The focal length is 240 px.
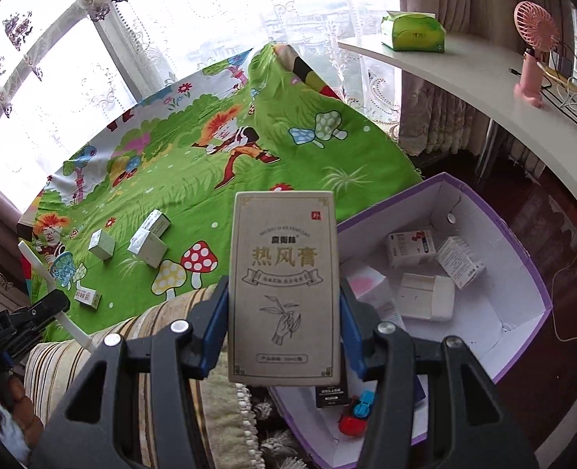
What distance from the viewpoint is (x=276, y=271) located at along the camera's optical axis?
4.24 inches

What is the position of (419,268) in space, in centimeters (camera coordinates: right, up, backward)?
(19.3, -5.3, -31.6)

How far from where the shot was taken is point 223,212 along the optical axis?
342mm

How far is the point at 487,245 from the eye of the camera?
239mm

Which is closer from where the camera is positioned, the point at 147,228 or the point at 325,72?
the point at 147,228

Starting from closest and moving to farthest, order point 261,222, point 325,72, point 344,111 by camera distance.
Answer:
1. point 261,222
2. point 344,111
3. point 325,72

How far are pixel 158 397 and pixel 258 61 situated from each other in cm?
60.6

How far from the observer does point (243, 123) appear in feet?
1.551

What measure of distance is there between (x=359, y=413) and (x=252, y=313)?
23.3 centimetres

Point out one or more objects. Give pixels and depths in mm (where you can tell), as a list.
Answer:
- pink fan [534, 46]
- green tissue pack [413, 31]: 304 mm
- curved white shelf [476, 89]
- purple-rimmed white storage box [522, 257]

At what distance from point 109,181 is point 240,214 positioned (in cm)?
66.4

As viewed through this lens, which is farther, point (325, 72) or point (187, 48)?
point (325, 72)

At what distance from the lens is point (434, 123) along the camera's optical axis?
32.11 inches

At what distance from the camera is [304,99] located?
365 millimetres

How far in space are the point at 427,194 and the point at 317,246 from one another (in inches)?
10.06

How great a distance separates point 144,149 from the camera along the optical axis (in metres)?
0.548

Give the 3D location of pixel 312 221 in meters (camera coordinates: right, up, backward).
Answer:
(0.011, 0.006, -0.114)

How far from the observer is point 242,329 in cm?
10.0
